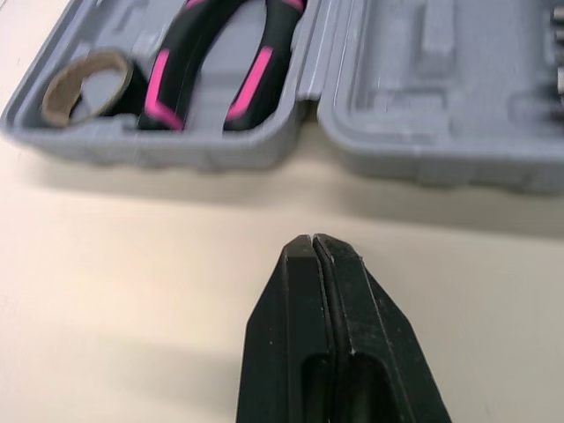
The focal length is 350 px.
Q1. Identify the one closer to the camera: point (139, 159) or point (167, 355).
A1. point (167, 355)

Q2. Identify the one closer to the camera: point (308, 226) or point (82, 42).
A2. point (308, 226)

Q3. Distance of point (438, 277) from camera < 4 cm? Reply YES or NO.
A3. NO

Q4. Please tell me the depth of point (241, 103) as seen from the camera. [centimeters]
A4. approx. 10.7 cm

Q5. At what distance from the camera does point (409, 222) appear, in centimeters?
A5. approx. 9.6 cm

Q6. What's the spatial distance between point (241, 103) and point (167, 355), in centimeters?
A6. approx. 7.8 cm

